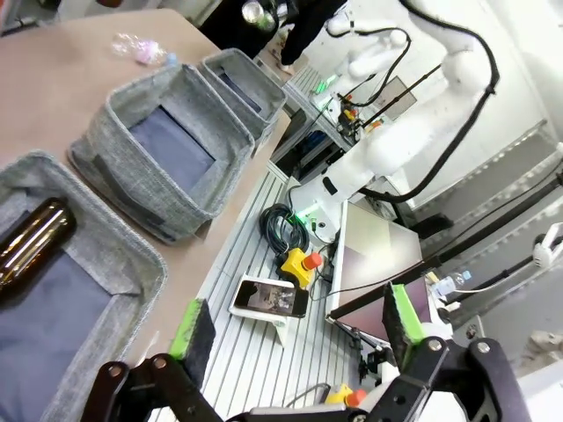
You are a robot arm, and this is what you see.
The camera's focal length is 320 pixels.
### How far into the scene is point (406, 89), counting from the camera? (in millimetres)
Point (406, 89) sits about 2072 mm away.

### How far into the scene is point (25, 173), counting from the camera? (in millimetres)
Point (25, 173) sits about 282 mm away.

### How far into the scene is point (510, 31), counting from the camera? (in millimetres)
Point (510, 31) sits about 2228 mm away.

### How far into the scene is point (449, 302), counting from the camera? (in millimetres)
Point (449, 302) sits about 1304 mm away.

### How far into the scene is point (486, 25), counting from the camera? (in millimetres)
Point (486, 25) sits about 2379 mm away.

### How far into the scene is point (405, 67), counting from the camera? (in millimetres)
Point (405, 67) sits about 2913 mm away.

